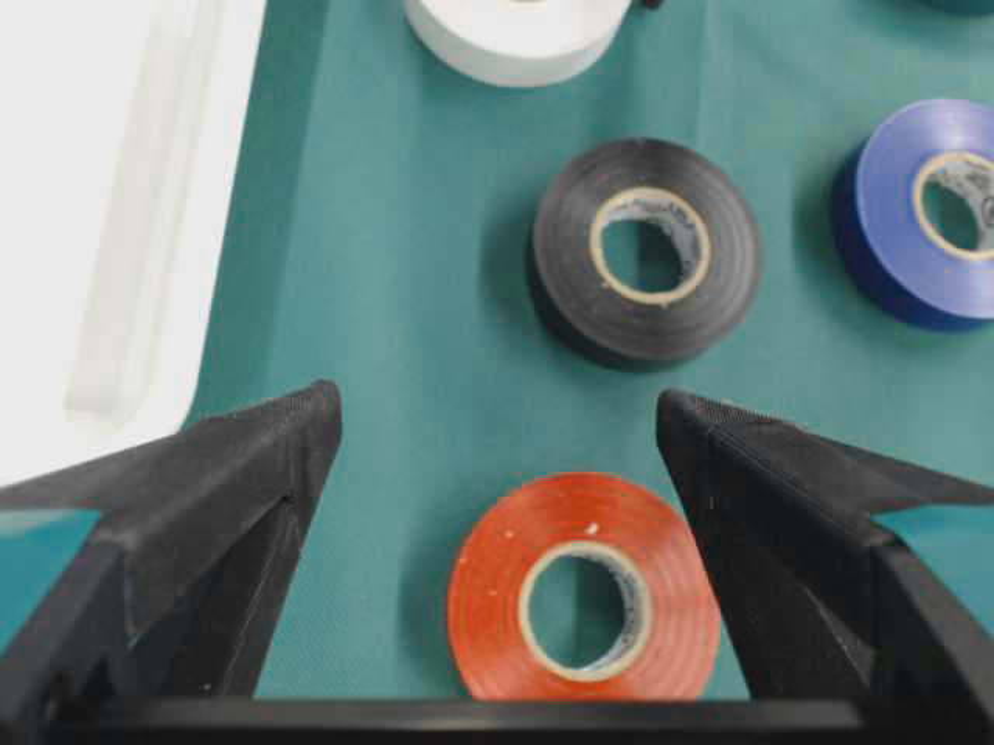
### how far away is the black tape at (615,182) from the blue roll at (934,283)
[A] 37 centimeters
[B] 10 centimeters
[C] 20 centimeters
[B]

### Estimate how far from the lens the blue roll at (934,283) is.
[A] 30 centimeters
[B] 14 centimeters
[A]

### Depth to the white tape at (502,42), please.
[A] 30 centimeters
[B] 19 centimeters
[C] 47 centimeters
[A]

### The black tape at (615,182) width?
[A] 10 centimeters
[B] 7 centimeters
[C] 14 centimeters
[B]

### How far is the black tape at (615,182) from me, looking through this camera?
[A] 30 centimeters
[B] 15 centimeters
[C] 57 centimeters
[A]

